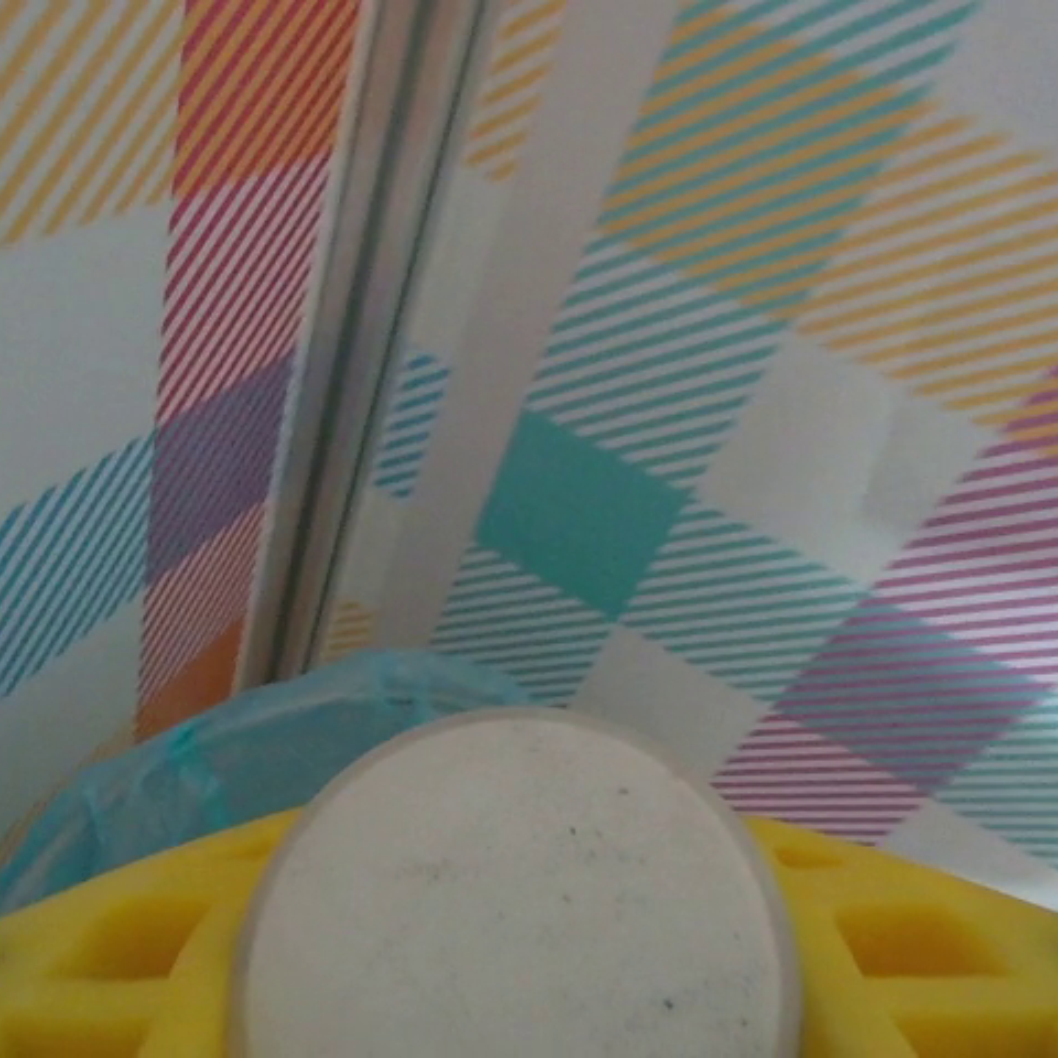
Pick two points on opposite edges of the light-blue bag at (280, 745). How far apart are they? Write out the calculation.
Actual span ≈ 16.6 cm
Edges: (23, 842), (487, 668)
Span in pixels = √((487 - 23)² + (842 - 668)²) = 496 px
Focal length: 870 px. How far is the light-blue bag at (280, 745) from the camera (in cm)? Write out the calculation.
Distance = focal length × actual span / span in pixels = 870 × 16.6 / 496 = 29.1 cm
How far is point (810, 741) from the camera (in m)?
0.435
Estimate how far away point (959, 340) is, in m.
0.314
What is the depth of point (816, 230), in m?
0.313
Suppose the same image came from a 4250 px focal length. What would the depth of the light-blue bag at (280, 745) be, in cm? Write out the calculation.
Distance = focal length × actual span / span in pixels = 4250 × 16.6 / 496 = 142.2 cm
